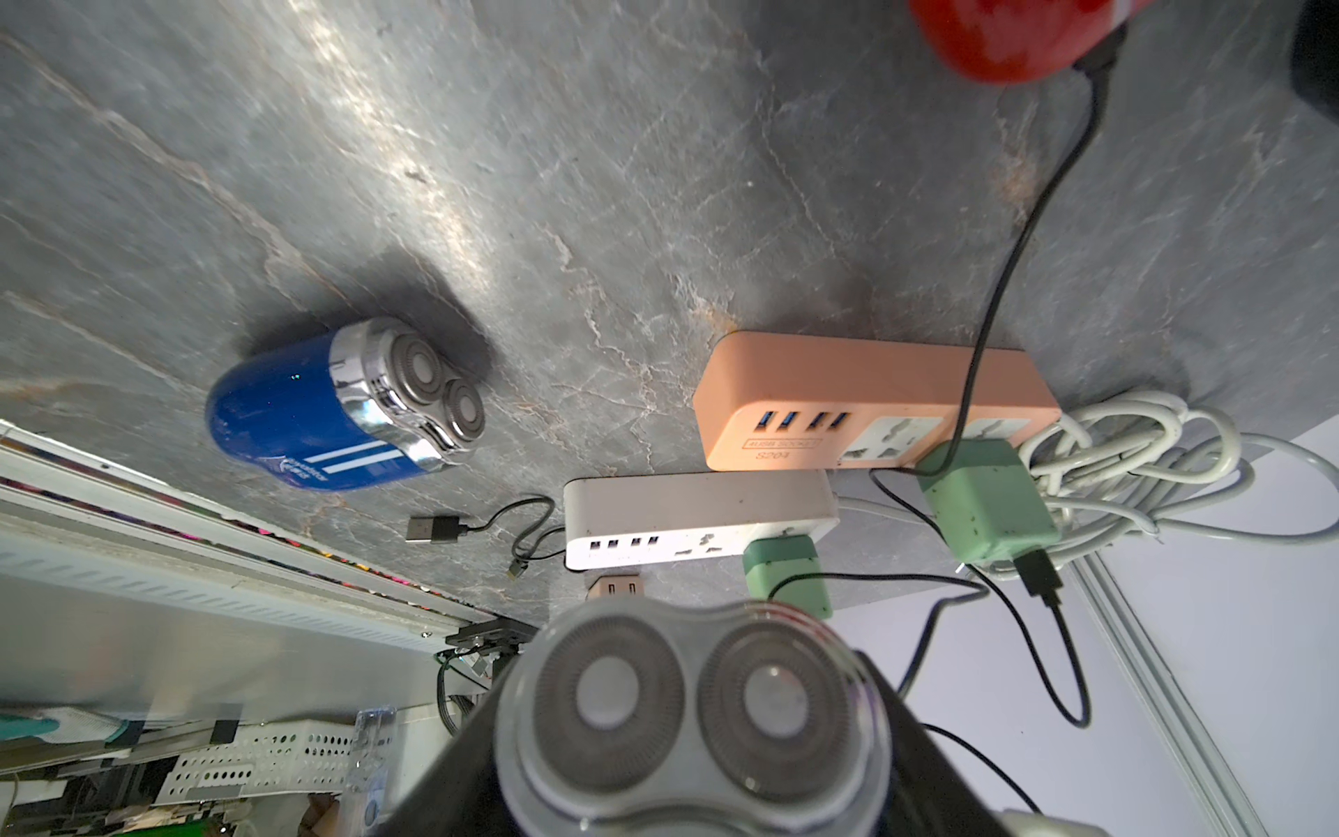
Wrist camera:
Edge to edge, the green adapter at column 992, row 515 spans 0.045 metres.
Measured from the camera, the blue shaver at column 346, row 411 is 0.131 metres away.
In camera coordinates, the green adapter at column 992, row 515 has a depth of 0.193 metres.
